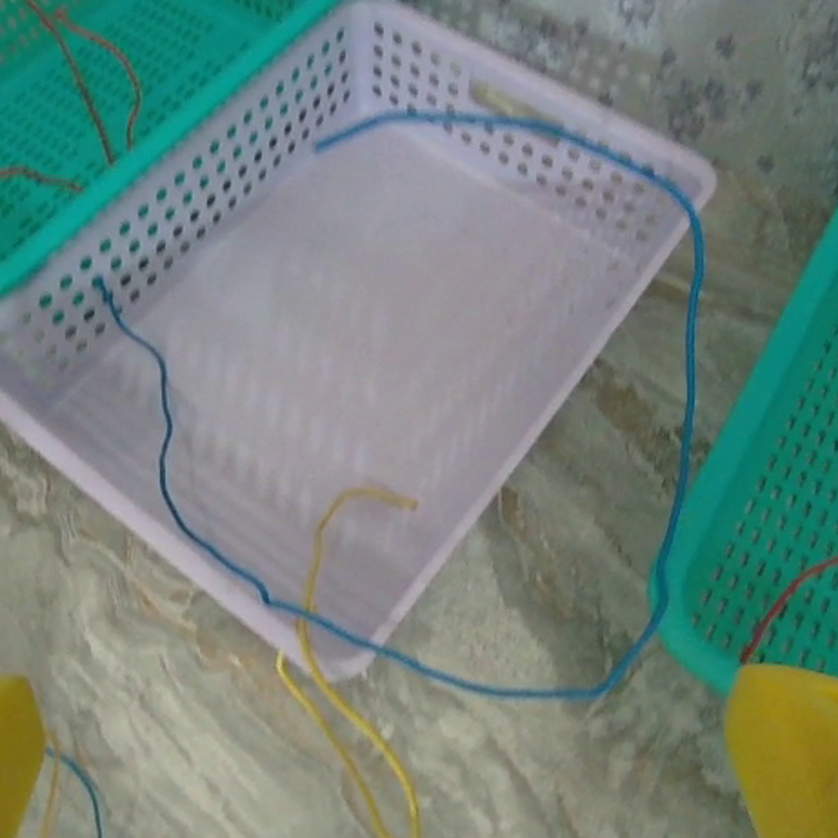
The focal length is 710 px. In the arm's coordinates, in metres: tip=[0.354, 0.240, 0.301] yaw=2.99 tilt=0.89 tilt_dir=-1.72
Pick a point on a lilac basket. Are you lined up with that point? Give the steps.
Lilac basket: pixel (28, 375)
Going straight down, the gripper lands at: (388, 761)
Error right in the image ≈ -0.194 m
Error up in the image ≈ 0.197 m
Image right, in the arm's axes = (cos(yaw), sin(yaw)) = (cos(2.99), sin(2.99)) = (-0.989, 0.151)
Image up, in the arm's axes = (-sin(yaw), cos(yaw)) = (-0.151, -0.989)
Move = error right × image right + error up × image up = -0.194 × (-0.989, 0.151) + 0.197 × (-0.151, -0.989) = (0.162, -0.224) m
New position = tip + move = (0.354, 0.240) + (0.162, -0.224) = (0.516, 0.016) m
Length of the move = √(0.162² + (-0.224)²) = 0.276 m
Lined up (within 0.02 m)? 0.276 ≥ 0.02, so no
